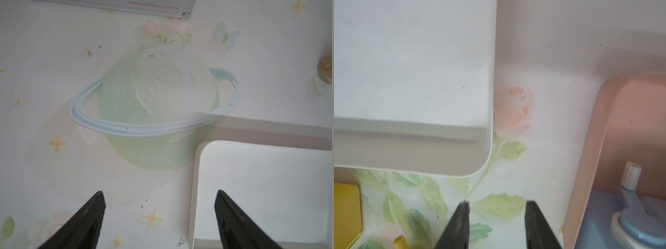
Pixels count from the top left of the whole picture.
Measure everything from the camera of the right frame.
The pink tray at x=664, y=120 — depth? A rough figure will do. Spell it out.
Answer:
eighteen centimetres
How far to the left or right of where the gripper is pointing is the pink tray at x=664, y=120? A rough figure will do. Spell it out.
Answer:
right fifteen centimetres
